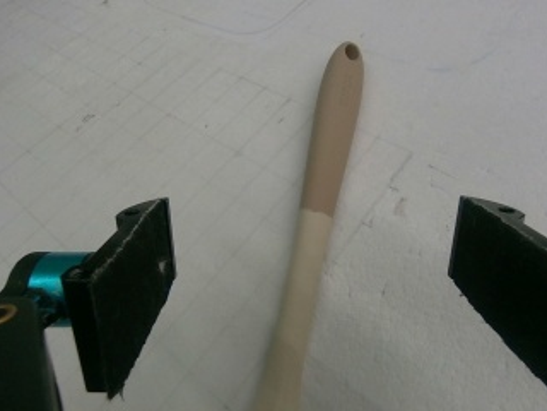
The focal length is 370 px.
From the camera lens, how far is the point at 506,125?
0.187 metres

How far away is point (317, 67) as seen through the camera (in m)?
0.232

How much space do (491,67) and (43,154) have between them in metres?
0.270

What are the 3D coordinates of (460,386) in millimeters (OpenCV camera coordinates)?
(66, 64, 131)

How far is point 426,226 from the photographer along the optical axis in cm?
16.5

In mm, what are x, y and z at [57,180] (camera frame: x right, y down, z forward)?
(-125, -14, 214)

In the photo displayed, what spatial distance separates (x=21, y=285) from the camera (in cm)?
7.1

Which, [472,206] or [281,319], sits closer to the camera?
[472,206]

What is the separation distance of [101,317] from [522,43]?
25.9cm

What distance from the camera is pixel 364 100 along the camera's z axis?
0.691 feet

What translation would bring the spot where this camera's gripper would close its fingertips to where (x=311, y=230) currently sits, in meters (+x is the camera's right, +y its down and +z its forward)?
(0.009, 0.005, 0.055)

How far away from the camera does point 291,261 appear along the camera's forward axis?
163mm

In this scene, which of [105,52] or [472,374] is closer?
[472,374]

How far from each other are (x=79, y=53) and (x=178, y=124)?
12.7 cm

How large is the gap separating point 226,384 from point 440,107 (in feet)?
0.567

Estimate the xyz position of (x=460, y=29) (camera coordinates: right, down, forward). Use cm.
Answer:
(11.7, -11.0, 23.0)

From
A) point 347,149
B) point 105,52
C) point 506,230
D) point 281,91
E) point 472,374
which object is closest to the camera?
point 506,230

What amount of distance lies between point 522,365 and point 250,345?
100mm

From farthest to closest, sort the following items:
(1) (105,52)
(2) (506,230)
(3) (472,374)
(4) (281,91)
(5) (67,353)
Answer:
(1) (105,52) → (4) (281,91) → (5) (67,353) → (3) (472,374) → (2) (506,230)

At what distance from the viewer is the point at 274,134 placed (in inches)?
8.15

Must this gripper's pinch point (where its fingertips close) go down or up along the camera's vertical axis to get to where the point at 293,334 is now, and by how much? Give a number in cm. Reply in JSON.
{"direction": "down", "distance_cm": 4.5}

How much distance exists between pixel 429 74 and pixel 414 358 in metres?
0.158

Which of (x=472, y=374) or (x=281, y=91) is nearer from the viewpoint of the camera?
(x=472, y=374)

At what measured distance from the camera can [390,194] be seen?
176 millimetres

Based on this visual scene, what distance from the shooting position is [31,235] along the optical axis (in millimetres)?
195

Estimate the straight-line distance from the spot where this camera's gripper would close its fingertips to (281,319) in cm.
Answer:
5.6

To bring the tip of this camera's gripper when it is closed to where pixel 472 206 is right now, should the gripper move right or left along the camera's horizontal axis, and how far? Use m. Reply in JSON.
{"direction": "right", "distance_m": 0.041}
